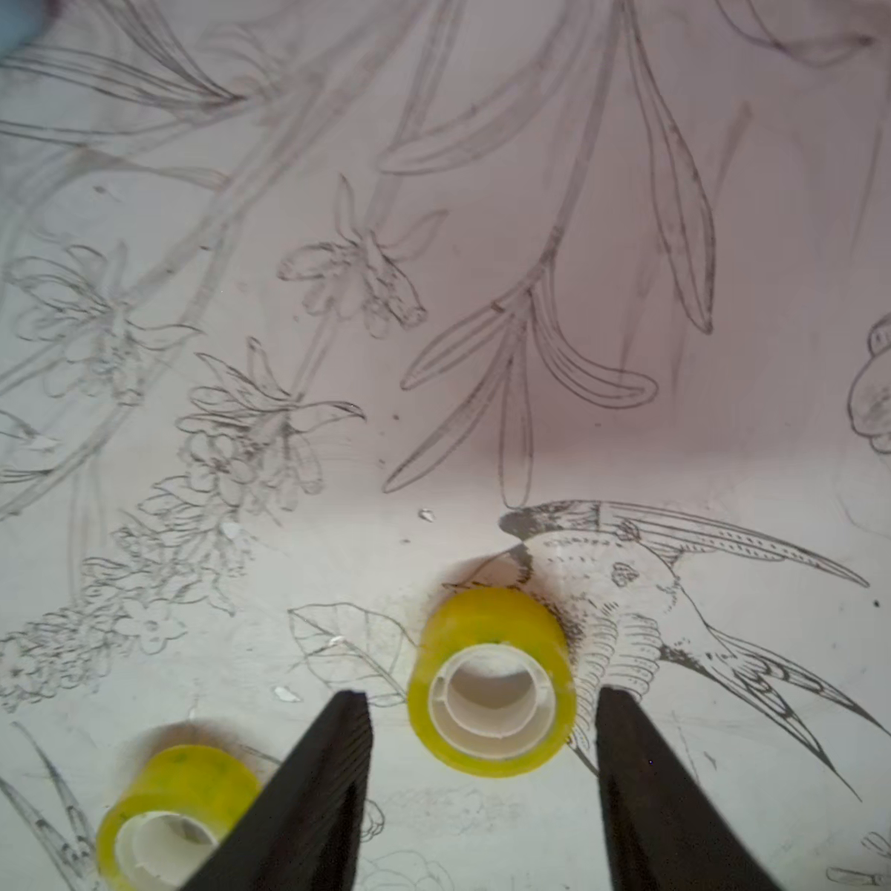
> How far must the fingertips go to be at the yellow tape roll at pixel 491,681?
2.7 inches.
